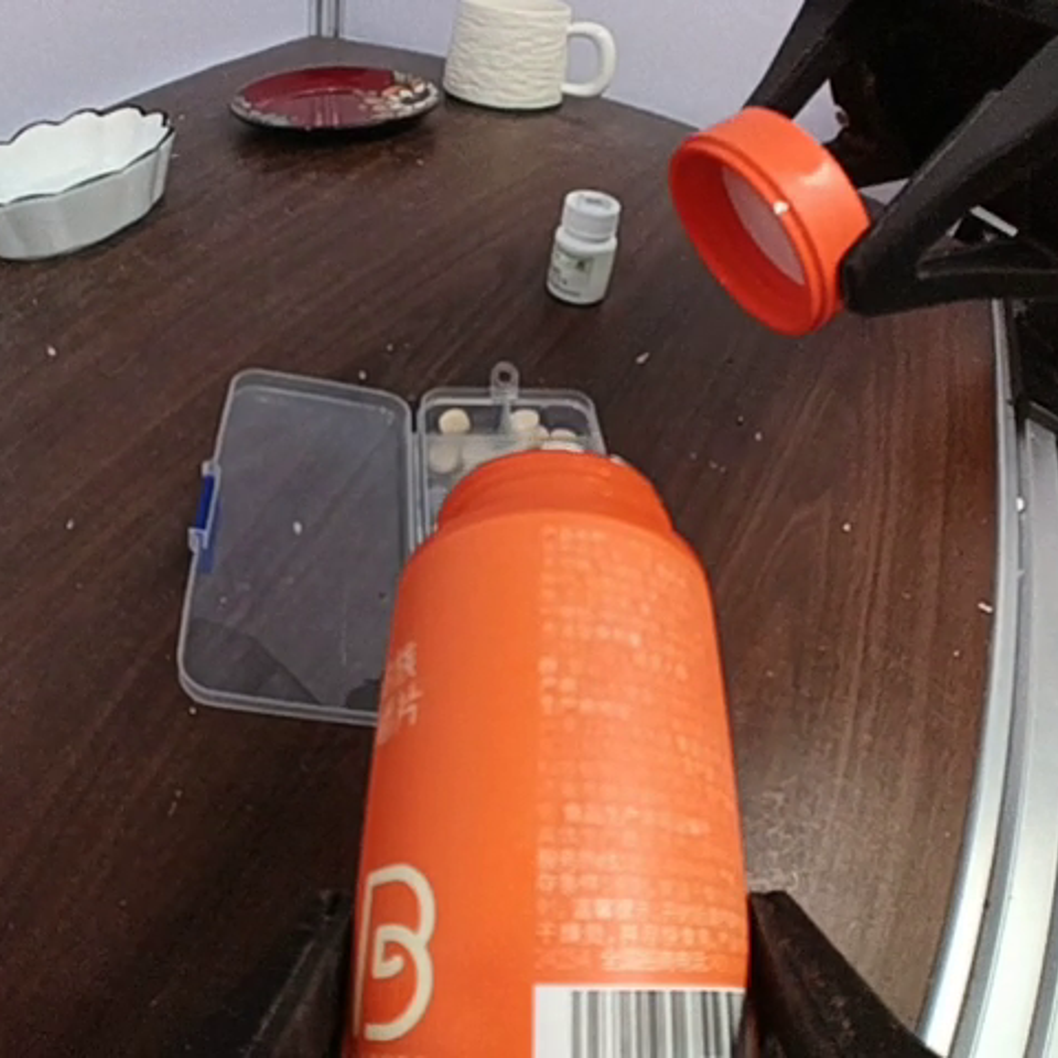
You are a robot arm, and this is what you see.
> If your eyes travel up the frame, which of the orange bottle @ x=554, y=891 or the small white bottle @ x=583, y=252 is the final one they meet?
the small white bottle
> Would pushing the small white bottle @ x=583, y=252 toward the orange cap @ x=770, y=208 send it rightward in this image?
yes
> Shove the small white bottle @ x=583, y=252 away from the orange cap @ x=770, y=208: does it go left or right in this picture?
left
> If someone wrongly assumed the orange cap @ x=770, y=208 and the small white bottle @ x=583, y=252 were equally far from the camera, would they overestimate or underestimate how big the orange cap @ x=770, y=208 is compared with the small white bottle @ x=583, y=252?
overestimate
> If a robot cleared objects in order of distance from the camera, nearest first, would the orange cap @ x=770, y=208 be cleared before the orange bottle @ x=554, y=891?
no
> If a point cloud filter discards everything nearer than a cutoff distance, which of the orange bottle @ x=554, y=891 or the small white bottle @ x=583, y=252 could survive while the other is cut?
the small white bottle
